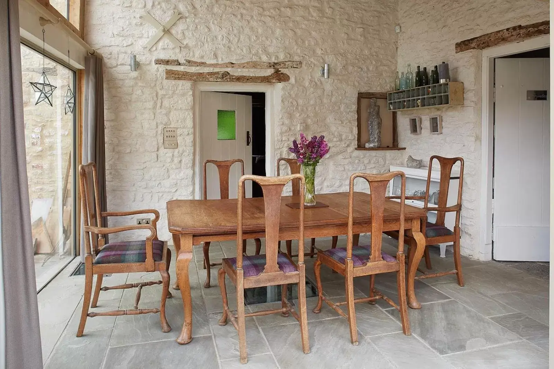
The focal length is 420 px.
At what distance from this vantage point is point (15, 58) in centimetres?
198

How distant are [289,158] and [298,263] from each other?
5.87ft

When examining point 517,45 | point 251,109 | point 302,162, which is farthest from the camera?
point 251,109

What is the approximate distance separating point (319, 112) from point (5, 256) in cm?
434

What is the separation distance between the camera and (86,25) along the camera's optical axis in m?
4.88

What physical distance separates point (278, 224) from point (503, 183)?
309cm

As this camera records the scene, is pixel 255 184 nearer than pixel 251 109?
No

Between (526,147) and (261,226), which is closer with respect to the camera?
(261,226)

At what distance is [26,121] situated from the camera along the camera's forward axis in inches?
138

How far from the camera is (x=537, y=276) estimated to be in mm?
3930

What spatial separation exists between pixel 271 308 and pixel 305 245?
76.8 inches

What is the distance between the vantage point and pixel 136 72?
16.4 ft

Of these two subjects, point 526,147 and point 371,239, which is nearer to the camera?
point 371,239

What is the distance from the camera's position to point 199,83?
208 inches

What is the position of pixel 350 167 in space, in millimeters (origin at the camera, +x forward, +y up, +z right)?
(5816, 234, 1020)

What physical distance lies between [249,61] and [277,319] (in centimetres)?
342

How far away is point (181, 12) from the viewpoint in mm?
5098

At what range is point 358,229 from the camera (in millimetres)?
2912

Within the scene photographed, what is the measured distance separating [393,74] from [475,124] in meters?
1.71

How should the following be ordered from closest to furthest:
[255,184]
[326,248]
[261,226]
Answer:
[261,226], [326,248], [255,184]

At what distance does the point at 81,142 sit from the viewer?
4.62 m

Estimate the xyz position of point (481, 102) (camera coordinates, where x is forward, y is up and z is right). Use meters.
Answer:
(4.46, 0.86, 2.16)

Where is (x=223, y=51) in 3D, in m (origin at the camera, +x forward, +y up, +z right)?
(5.22, 1.65, -0.66)
